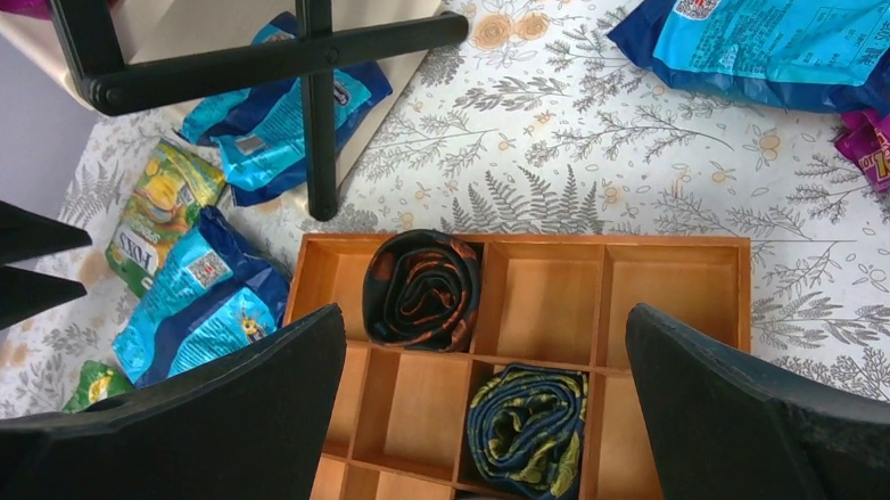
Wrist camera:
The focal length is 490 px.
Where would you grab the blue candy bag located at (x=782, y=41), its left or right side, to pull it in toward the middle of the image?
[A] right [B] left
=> B
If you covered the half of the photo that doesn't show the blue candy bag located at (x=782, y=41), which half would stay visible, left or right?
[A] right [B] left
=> A
